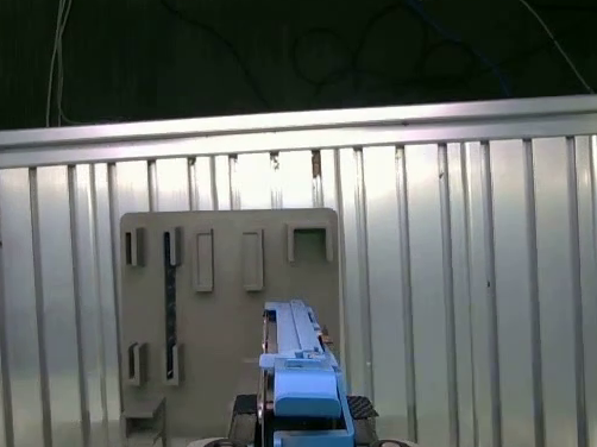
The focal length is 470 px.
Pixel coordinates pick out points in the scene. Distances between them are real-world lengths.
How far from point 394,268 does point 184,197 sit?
0.213m

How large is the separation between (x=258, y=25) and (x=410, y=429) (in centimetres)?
114.8

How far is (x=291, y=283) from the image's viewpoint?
17.53 inches

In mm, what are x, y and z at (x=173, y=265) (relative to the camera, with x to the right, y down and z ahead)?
(-118, 40, 435)

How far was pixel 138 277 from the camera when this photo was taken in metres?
0.444

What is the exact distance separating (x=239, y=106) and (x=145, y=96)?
265 mm

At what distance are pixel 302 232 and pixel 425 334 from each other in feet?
0.503

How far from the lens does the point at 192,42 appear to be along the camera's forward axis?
1.301 metres

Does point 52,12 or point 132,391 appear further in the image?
point 52,12

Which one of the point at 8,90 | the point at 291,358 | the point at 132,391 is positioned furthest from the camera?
the point at 8,90

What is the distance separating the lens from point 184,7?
4.271ft

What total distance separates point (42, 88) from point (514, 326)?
1345 mm

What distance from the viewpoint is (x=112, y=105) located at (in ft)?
4.256

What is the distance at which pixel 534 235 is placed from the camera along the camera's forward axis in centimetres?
46.1

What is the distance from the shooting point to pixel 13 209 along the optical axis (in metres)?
0.451

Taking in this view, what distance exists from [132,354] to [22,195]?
7.66 inches

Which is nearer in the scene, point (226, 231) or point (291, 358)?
point (291, 358)

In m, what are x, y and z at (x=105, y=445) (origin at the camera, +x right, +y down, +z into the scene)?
(-0.191, 0.220, 0.447)

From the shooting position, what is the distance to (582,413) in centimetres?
45.6

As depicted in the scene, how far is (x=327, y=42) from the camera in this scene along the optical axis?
1.303 meters

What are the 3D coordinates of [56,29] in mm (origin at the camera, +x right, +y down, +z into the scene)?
(-688, -553, 1303)

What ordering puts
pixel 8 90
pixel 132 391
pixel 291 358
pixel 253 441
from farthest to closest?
1. pixel 8 90
2. pixel 132 391
3. pixel 291 358
4. pixel 253 441

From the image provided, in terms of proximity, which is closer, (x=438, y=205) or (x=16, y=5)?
(x=438, y=205)
